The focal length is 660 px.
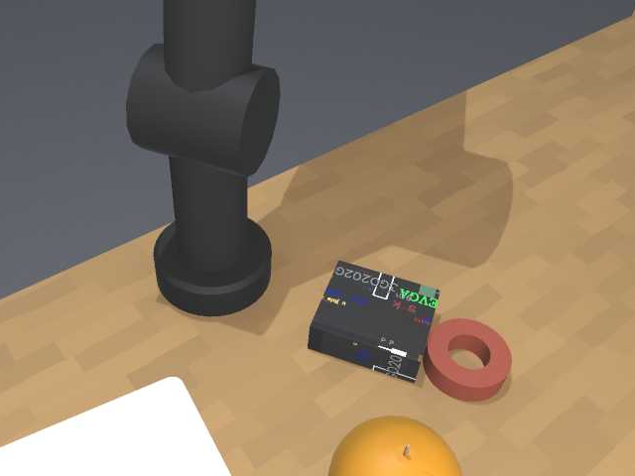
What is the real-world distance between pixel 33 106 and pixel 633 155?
5.398 feet

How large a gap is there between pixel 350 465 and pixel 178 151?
0.224m

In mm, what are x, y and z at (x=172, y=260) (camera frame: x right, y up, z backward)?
(-116, -18, -526)

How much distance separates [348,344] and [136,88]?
23.6cm

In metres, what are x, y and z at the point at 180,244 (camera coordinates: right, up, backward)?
(-0.108, -0.005, -0.518)

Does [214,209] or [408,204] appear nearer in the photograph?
[214,209]

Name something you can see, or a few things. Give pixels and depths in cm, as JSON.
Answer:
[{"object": "box", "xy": [374, 320], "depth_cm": 50.5}]

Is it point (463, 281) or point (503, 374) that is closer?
point (503, 374)

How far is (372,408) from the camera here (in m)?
0.485

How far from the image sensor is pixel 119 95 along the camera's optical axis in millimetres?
1941

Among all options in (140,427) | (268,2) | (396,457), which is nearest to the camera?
(396,457)

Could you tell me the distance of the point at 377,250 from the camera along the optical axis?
60.1 centimetres

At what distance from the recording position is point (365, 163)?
2.267ft

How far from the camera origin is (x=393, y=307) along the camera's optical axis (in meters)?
0.516

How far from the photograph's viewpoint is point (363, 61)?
2.178m

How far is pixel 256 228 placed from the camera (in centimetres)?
55.9

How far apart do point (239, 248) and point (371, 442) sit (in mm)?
196

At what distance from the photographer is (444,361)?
0.497m
